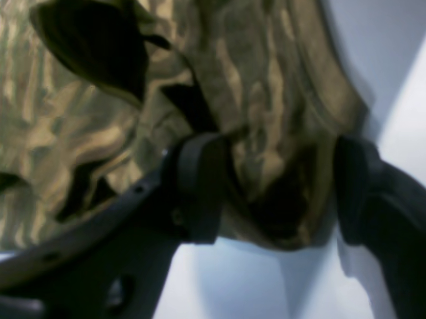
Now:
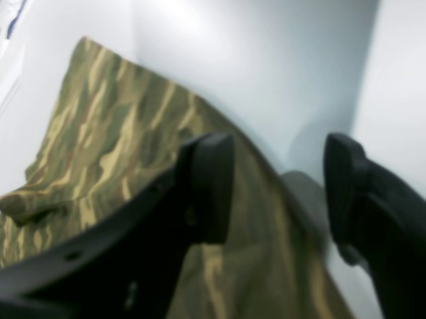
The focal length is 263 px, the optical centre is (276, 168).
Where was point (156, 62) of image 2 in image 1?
out of view
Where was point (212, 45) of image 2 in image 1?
out of view
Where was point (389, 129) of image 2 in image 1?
out of view
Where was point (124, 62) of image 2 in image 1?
out of view
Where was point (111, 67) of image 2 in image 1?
out of view
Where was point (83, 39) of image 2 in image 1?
out of view
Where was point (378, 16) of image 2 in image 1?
out of view
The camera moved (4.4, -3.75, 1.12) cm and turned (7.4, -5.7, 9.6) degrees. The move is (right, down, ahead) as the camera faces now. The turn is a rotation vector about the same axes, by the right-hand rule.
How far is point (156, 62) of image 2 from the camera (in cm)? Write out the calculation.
Same point in image 1: out of view, so can't triangulate
Estimated depth ~ 20.8 cm
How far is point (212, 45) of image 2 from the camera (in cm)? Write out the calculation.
Same point in image 1: out of view, so can't triangulate
Estimated depth ~ 17.7 cm
